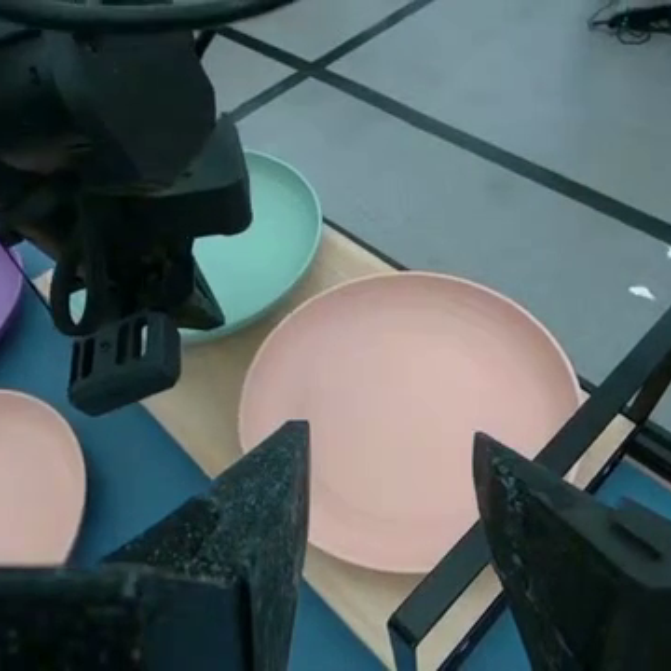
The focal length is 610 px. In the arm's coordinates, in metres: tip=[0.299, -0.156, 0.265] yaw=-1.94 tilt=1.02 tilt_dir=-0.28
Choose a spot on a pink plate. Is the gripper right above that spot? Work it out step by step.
Pink plate: at (407, 410)
Going straight down, the gripper lands at: (400, 589)
Error right in the image ≈ 0.010 m
Error up in the image ≈ 0.141 m
Image right, in the arm's axes = (cos(yaw), sin(yaw)) = (cos(-1.94), sin(-1.94)) = (-0.361, -0.933)
Image up, in the arm's axes = (-sin(yaw), cos(yaw)) = (0.933, -0.361)
Move = error right × image right + error up × image up = 0.010 × (-0.361, -0.933) + 0.141 × (0.933, -0.361) = (0.128, -0.060) m
Goal = tip + move = (0.299, -0.156) + (0.128, -0.060) = (0.427, -0.216) m
Length of the move = √(0.128² + (-0.060)²) = 0.141 m
Lined up (within 0.02 m)? 0.141 ≥ 0.02, so no
